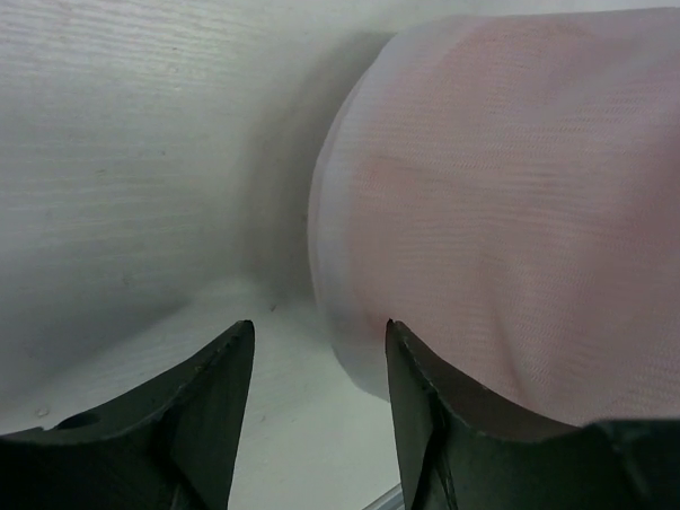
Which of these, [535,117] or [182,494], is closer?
[182,494]

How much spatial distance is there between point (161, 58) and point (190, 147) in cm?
2.7

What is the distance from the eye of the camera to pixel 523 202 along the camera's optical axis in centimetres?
12.3

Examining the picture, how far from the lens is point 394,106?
148mm

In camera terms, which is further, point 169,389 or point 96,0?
point 96,0

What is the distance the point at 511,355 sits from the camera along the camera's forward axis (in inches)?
4.99

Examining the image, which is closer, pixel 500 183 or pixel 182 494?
pixel 182 494

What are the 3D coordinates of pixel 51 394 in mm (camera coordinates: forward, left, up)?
(139, 91, -44)

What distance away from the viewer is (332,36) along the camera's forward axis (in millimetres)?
168

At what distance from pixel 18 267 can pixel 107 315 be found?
29 mm

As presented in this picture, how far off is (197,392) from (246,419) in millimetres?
119

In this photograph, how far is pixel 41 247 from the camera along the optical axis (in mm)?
126

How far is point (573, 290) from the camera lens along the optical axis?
0.116m

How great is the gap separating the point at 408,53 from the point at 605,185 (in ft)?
0.268

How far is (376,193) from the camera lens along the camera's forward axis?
0.149m

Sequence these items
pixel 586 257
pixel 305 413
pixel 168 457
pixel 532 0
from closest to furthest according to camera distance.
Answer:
pixel 168 457
pixel 586 257
pixel 305 413
pixel 532 0

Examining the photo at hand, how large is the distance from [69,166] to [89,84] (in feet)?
0.077

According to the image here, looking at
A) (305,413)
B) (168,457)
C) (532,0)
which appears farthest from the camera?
(532,0)

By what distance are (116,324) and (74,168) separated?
2.03 inches

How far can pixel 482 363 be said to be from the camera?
13.3 cm

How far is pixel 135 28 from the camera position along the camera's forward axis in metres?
0.125

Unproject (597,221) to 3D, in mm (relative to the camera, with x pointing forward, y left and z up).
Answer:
(113, -67, 9)

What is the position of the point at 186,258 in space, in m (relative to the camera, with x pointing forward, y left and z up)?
(0.155, 0.054, -0.001)
